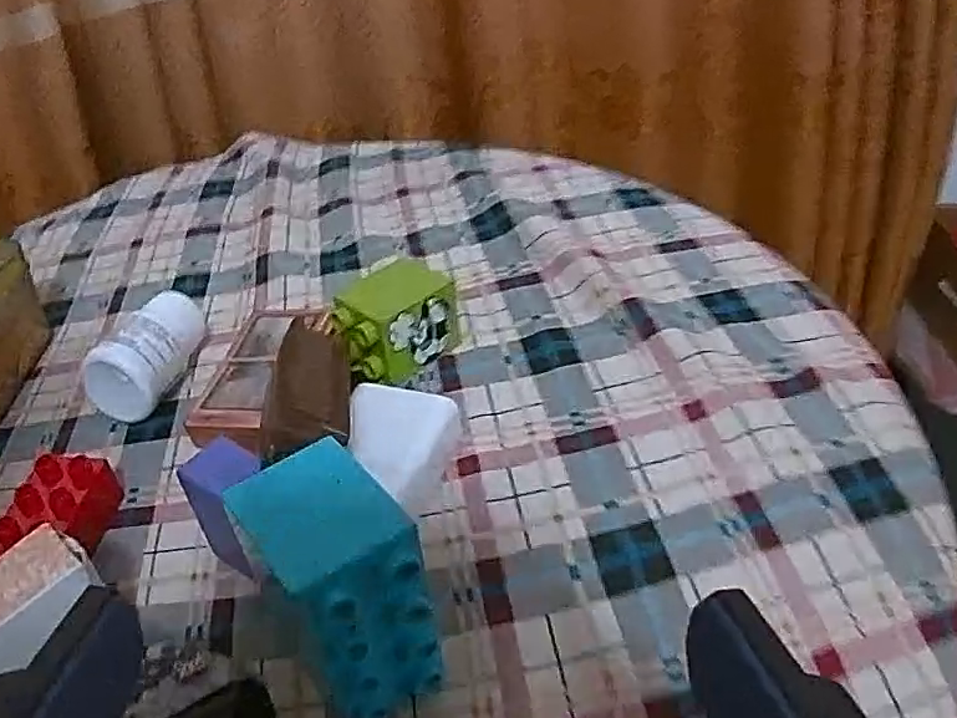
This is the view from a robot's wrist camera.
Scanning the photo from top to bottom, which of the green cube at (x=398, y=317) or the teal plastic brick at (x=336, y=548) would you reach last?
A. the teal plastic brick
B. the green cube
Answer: A
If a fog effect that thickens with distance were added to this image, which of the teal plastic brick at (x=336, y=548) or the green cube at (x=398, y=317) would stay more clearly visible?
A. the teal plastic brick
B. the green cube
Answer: A
